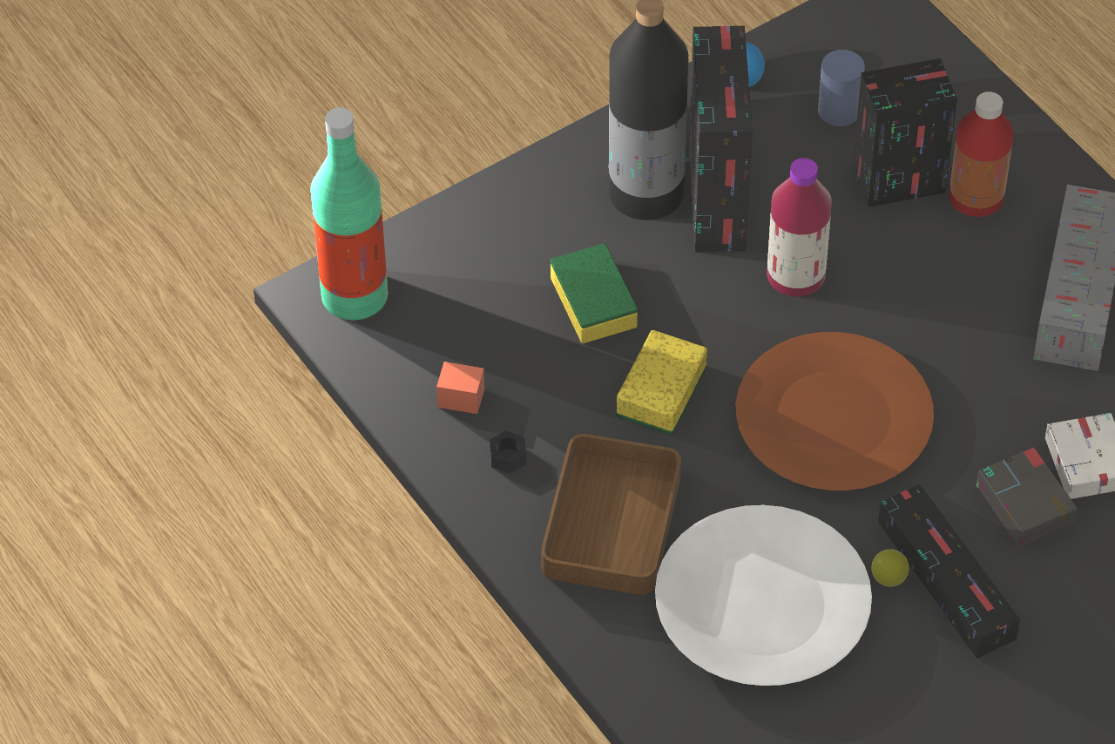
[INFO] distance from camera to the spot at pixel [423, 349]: 385 cm
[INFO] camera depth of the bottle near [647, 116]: 381 cm
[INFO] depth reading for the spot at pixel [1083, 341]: 378 cm
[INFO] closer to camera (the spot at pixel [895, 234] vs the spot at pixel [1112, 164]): the spot at pixel [895, 234]
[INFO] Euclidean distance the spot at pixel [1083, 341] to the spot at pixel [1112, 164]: 119 cm
